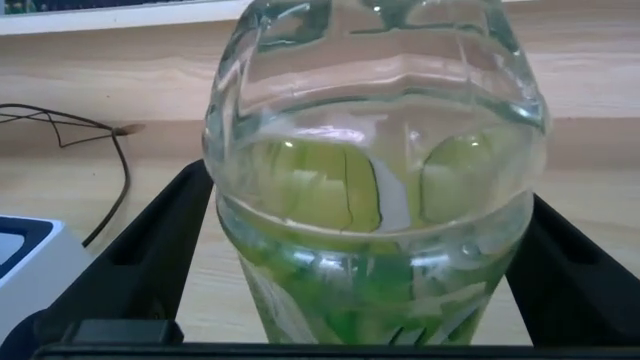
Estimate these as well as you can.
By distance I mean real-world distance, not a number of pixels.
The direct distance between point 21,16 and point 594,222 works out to 64.4 centimetres.
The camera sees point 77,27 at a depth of 38.3 centimetres.
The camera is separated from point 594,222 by 27.4 centimetres.
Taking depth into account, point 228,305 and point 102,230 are 17.3 centimetres apart.
